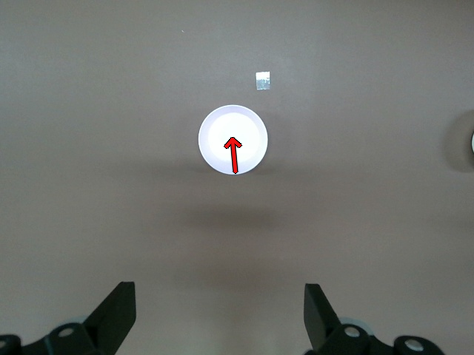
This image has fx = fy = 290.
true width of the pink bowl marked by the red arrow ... 12.9 cm
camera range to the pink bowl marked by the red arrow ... 53.9 cm
